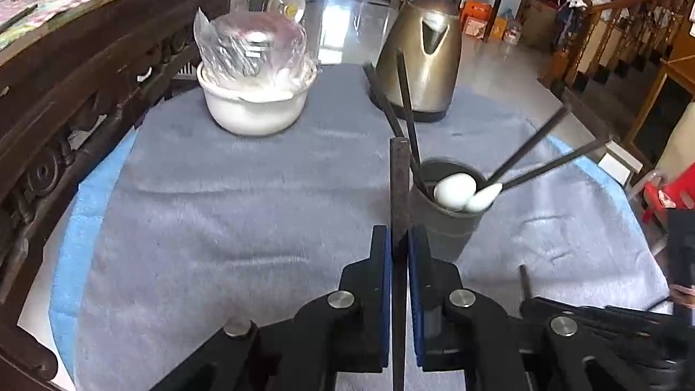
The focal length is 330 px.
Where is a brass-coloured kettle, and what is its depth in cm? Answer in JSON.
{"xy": [425, 29], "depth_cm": 50.6}
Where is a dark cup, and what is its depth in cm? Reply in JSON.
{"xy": [449, 228], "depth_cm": 28.7}
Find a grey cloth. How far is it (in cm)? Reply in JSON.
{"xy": [216, 226], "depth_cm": 30.8}
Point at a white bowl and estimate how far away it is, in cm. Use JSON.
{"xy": [243, 117], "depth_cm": 41.0}
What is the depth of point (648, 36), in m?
2.651
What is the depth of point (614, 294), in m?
0.342
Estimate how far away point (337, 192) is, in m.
0.399
